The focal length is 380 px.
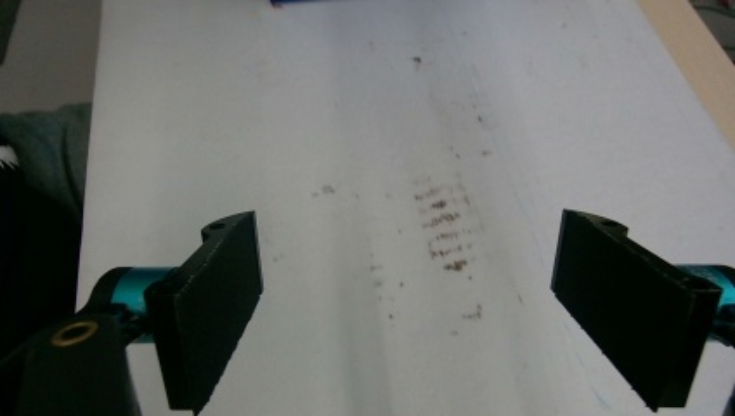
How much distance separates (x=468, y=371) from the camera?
231mm

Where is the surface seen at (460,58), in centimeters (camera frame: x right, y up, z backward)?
(8.2, 13.1, -33.0)

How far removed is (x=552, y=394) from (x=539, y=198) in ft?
0.44

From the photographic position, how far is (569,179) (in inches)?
11.49

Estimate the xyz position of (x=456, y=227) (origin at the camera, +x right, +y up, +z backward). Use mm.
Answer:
(64, -15, -268)

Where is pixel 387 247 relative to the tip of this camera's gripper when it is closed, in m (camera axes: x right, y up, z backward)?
(0.005, -0.021, -0.146)

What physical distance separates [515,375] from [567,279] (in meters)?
0.16

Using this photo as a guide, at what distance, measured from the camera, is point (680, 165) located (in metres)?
0.31

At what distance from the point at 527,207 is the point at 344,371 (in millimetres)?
174

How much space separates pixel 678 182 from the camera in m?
0.30

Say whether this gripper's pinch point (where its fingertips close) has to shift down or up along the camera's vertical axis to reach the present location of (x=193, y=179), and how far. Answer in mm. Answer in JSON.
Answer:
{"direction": "up", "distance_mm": 26}

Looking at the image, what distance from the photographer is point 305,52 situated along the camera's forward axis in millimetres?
319

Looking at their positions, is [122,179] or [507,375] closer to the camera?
[507,375]

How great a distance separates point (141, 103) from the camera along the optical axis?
0.941ft

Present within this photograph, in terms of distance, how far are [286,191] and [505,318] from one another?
0.561 ft

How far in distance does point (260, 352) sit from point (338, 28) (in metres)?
0.27

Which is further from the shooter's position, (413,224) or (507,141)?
(507,141)

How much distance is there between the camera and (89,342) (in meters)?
0.06

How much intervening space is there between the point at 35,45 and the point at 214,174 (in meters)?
1.24

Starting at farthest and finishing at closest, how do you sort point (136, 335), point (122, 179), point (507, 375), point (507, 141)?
point (507, 141) > point (122, 179) > point (507, 375) > point (136, 335)

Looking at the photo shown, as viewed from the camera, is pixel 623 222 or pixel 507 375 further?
pixel 623 222

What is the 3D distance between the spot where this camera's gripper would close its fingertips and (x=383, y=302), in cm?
14.2

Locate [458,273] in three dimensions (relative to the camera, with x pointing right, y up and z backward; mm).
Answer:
(62, -44, -255)

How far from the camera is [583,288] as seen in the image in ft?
0.30

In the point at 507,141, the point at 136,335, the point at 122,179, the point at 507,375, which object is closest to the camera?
the point at 136,335

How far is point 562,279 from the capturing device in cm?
10.3

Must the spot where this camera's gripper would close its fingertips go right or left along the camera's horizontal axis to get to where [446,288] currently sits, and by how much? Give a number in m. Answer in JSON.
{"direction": "right", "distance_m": 0.044}
